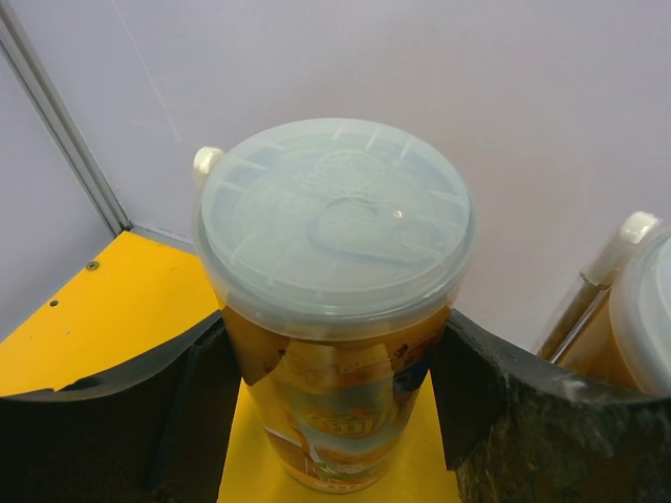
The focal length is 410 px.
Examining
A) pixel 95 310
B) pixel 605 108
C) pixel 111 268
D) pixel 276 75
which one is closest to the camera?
pixel 95 310

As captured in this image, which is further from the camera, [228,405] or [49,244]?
[49,244]

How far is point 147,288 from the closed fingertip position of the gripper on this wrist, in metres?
0.160

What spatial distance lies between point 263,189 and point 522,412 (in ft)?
0.230

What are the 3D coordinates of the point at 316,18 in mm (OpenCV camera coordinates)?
(-22, -225, 385)

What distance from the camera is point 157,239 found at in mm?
777

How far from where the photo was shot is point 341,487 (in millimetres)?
166

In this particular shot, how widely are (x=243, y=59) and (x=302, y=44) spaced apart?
0.255 feet

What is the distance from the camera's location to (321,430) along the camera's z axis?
0.118 m

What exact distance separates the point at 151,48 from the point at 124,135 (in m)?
0.188

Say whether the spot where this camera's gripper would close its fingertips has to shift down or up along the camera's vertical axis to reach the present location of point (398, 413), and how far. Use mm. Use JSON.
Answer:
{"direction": "down", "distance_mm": 28}

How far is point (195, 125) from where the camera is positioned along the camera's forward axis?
54.8cm

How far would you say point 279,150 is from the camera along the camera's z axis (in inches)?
4.14

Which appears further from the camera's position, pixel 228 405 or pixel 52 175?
pixel 52 175

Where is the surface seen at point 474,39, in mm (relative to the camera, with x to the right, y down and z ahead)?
(115, -185, 346)

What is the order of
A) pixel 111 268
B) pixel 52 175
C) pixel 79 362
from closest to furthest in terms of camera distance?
1. pixel 79 362
2. pixel 111 268
3. pixel 52 175

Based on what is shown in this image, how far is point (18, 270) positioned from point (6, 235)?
2.61 inches

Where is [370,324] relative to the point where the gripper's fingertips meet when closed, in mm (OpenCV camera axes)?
(7, -6, -71)

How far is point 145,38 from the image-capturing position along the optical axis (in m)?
0.479

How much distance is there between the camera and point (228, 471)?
0.185m

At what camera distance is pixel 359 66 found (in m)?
0.402

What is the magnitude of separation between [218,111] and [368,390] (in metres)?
0.494

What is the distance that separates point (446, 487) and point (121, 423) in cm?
15.7

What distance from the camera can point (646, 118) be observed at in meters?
0.337

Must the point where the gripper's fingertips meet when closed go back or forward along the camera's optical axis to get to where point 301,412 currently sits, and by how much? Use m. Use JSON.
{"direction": "back", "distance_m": 0.037}

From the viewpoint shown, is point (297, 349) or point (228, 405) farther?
point (228, 405)

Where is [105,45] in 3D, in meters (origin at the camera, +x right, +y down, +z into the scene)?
(-0.295, -0.266, 0.512)
